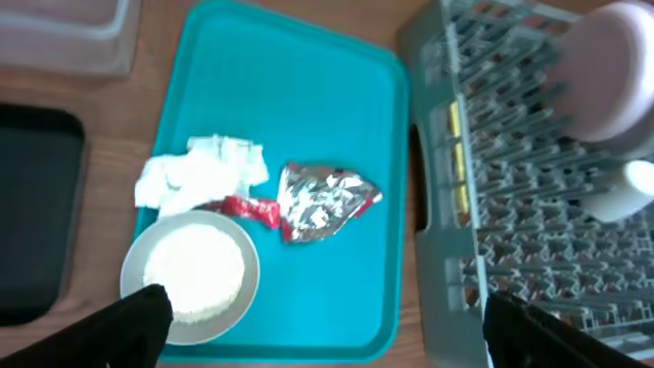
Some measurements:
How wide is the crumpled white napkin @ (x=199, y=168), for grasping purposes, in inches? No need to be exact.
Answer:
3 in
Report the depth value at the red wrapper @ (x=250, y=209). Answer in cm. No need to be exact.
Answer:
37 cm
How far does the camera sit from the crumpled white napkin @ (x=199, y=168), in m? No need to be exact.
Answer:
0.33 m
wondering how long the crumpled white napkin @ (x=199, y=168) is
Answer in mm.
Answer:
127 mm
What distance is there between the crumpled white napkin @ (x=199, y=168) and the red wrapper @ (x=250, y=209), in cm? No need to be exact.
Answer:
7 cm
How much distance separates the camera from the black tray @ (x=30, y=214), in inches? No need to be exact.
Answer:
12 in
